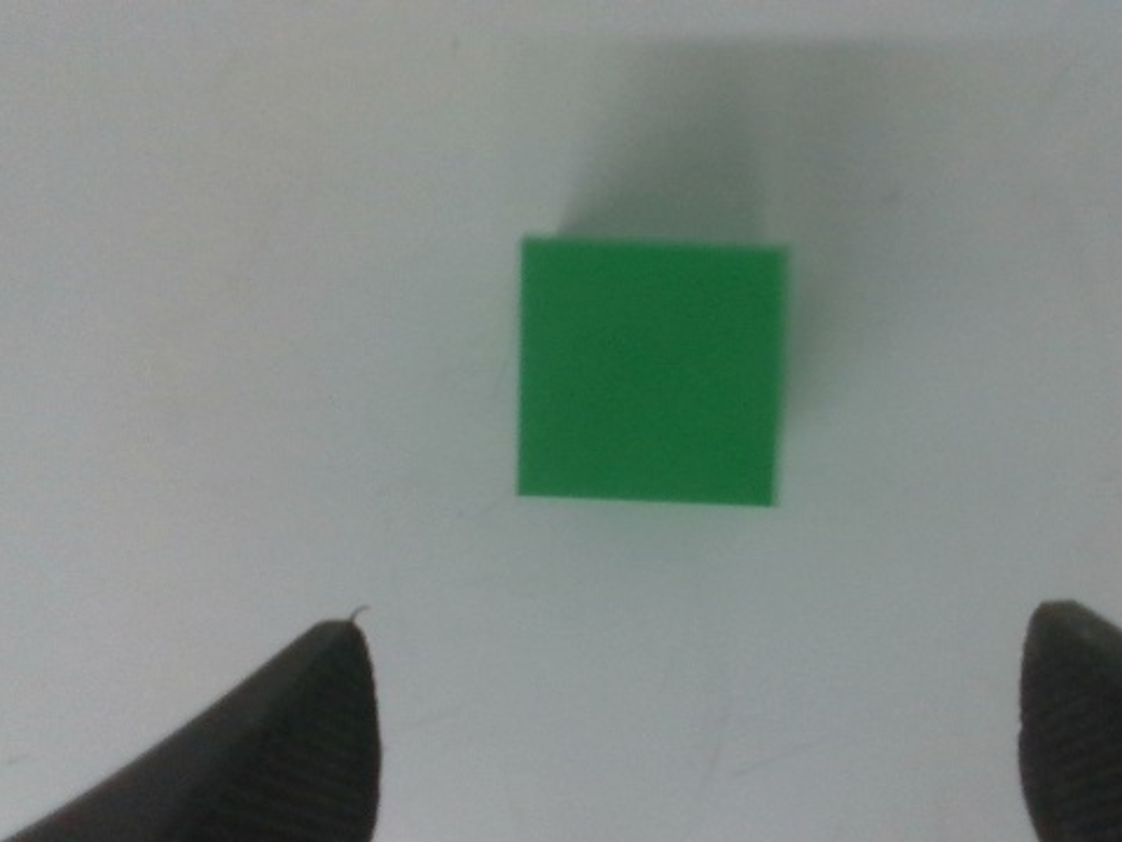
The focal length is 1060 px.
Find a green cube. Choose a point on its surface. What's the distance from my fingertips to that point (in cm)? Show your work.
Where the fingertips would meet: pixel (696, 697), depth ≈ 11.9 cm
Green cube: pixel (653, 316), depth ≈ 19.6 cm
Ahead = object depth − fingertip depth = 19.6 − 11.9 = 7.7 cm
Right of the fingertips ≈ -0.5 cm
Down from the fingertips ≈ -5.1 cm
Straight-line distance = √(ahead² + right² + down²) = √(7.7² + (-0.5)² + (-5.1)²) = 9.2 cm
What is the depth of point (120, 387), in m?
0.25
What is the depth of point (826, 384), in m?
0.25
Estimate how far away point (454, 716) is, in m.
0.26
